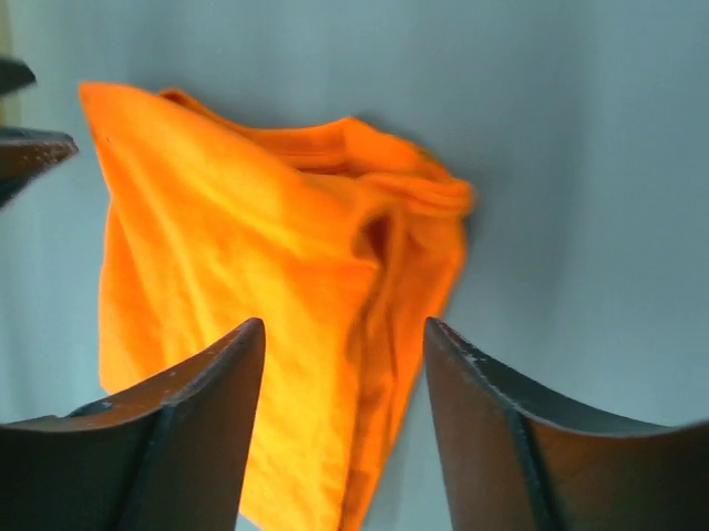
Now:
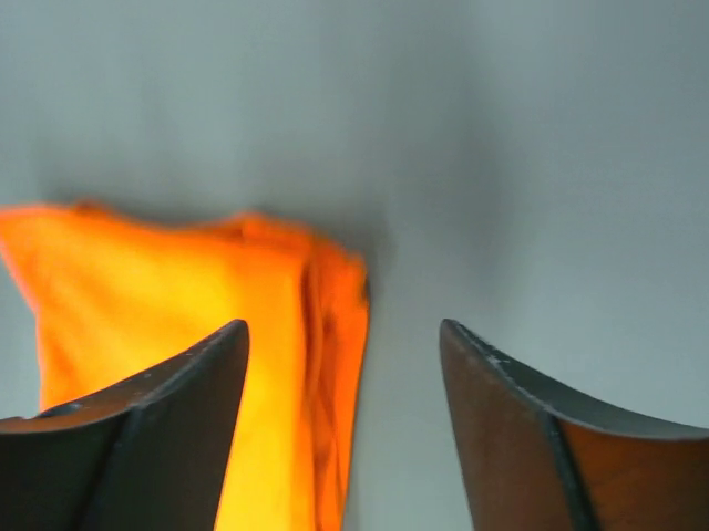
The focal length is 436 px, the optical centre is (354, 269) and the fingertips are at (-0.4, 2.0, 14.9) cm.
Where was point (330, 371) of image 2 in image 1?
[406, 304]
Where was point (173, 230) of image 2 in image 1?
[259, 132]
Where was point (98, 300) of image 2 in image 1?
[170, 192]
